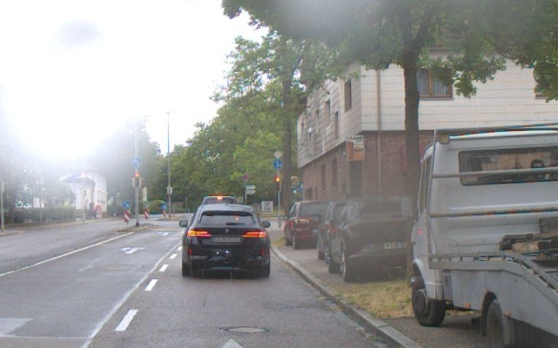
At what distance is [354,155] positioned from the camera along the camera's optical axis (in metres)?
40.7

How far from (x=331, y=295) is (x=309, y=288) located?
5.22ft

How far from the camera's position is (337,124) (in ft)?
155

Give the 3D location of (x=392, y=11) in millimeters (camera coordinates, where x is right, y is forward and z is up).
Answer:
(1917, 18790, 2600)

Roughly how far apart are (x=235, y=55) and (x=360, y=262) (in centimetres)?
2098

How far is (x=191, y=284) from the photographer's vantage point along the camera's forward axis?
20.4 meters

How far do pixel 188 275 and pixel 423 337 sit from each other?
1169 cm

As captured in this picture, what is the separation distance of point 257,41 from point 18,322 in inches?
1087

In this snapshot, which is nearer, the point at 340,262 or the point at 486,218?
the point at 486,218

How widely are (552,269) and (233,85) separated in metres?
31.9

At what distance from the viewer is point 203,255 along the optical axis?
22600 mm

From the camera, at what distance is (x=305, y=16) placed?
730 inches

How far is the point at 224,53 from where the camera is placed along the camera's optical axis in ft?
143

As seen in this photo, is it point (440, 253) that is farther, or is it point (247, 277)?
point (247, 277)

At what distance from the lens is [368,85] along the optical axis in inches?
1596

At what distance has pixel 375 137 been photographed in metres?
40.7

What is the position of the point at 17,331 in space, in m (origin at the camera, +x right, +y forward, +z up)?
(-3.12, 13.11, -1.79)

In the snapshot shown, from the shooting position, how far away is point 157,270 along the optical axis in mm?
24272

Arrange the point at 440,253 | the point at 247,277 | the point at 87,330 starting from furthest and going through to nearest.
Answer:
the point at 247,277 → the point at 87,330 → the point at 440,253

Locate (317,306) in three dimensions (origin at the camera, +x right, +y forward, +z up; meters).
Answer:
(0.58, 16.77, -1.92)

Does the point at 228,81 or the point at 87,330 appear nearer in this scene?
the point at 87,330

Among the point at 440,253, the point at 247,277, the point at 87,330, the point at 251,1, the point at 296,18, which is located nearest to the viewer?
the point at 440,253

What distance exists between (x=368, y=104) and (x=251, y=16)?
21.4 m
